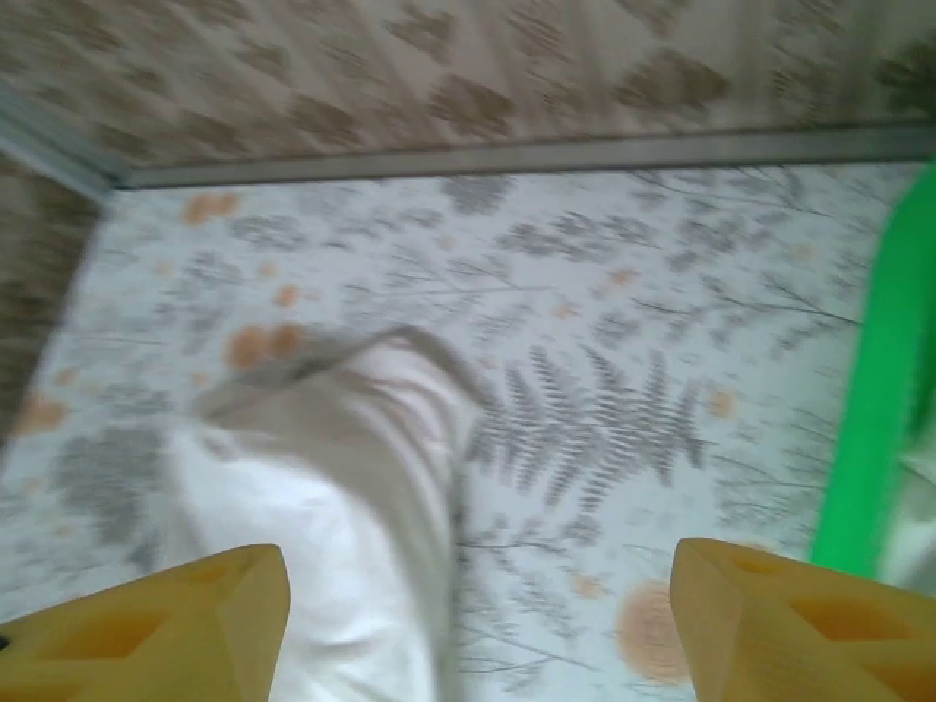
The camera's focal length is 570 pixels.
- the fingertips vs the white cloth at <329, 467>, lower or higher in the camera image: lower
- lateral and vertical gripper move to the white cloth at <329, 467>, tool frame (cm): 7.8 to the left, 11.8 down
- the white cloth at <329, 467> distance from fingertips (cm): 23.4
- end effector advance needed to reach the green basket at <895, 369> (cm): 10.5
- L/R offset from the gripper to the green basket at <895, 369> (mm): 147 to the right
